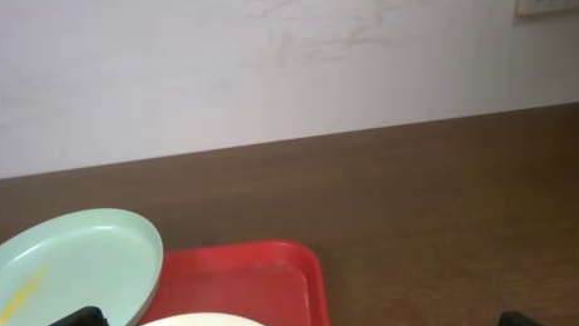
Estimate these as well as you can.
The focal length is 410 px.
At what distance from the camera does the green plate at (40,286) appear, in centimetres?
About 36.8 centimetres.
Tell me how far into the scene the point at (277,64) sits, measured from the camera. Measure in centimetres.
About 57.9 centimetres from the camera.
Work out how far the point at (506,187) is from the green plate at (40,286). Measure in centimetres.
My estimate is 47.8 centimetres.
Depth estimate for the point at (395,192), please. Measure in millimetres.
459 millimetres or so.
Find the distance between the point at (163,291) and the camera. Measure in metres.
That's 0.360 metres.
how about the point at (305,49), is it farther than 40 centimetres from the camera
yes
